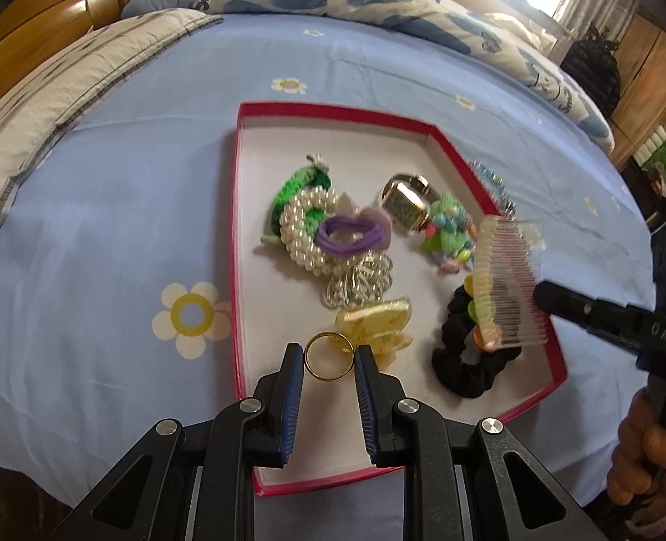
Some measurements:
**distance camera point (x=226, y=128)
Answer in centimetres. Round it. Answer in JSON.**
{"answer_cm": 23}

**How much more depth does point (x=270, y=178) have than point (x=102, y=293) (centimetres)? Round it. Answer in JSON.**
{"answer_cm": 8}

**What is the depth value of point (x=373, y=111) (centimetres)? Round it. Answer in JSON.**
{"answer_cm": 26}

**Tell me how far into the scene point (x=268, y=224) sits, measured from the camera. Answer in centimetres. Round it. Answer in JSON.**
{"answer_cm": 18}

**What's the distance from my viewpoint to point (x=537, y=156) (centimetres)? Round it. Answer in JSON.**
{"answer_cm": 39}

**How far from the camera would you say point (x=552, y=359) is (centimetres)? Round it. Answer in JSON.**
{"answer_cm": 16}

